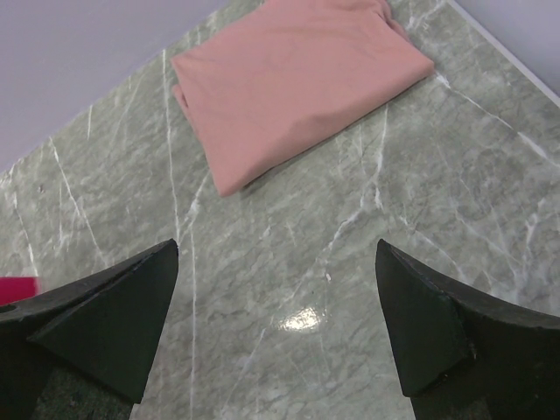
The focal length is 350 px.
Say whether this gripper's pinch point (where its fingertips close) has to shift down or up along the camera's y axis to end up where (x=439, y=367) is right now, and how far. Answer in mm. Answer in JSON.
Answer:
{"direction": "down", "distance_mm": 22}

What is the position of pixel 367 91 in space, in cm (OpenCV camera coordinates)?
(8.1, -11.8, 34.8)

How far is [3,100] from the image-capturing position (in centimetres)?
48.9

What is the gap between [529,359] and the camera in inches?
2.11

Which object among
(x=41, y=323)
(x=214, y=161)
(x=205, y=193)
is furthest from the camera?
(x=205, y=193)

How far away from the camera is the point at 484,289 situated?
0.29m

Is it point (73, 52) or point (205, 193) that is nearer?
point (205, 193)

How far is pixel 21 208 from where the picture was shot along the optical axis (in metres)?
0.54

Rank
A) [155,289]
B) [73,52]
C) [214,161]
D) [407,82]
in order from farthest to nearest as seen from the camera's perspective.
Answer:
[73,52]
[214,161]
[407,82]
[155,289]

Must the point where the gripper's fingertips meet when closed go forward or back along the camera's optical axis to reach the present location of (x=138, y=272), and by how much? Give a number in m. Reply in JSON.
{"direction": "back", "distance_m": 0.038}

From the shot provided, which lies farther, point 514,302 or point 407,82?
point 407,82

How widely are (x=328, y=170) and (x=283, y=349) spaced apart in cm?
18.8

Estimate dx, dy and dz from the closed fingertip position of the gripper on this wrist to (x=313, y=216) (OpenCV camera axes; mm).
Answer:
(33, -10, 211)

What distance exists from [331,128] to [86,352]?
316mm

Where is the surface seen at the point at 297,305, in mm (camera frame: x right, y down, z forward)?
(10, 96, 340)

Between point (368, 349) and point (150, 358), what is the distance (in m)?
0.23

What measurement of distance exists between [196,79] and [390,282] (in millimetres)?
395

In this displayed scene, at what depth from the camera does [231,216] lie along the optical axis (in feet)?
1.29

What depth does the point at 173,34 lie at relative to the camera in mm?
510

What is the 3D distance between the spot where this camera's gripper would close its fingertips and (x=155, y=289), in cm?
5.0

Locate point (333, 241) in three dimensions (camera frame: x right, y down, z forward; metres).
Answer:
(0.047, 0.033, 0.345)

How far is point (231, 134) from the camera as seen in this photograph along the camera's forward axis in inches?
15.19

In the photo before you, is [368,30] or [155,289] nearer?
[155,289]

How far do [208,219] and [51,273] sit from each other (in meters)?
0.26

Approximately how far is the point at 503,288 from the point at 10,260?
2.086 ft

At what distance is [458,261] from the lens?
0.30 meters

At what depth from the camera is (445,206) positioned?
12.48 inches
